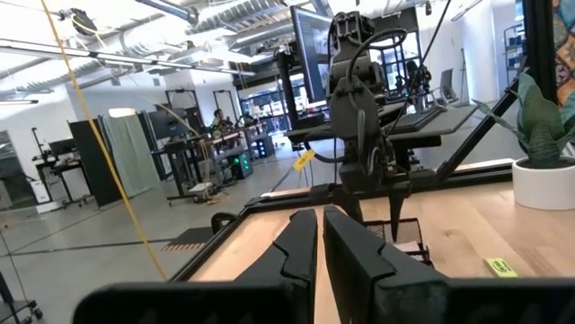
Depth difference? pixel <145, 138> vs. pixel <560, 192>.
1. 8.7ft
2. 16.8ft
2

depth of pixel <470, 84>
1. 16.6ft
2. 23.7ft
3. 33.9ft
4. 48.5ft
1

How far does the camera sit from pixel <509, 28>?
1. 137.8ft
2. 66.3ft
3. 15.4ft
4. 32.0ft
3

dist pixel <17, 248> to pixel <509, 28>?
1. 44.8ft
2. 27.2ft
2

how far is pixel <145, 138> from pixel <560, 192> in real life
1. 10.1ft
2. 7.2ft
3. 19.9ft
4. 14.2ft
3

